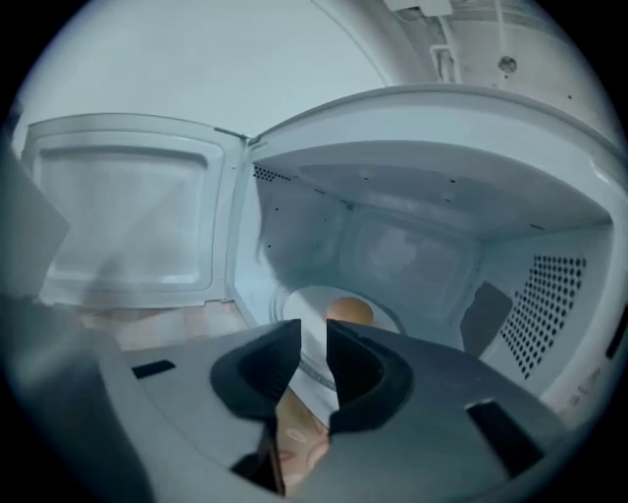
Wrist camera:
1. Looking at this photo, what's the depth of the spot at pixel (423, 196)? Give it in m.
0.174
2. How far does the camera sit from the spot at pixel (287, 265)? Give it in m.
0.273
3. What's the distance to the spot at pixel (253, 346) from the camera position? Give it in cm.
6.3
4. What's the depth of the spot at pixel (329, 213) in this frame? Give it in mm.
306
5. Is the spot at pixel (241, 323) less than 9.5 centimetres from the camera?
no
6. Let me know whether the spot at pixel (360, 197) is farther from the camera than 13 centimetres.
yes
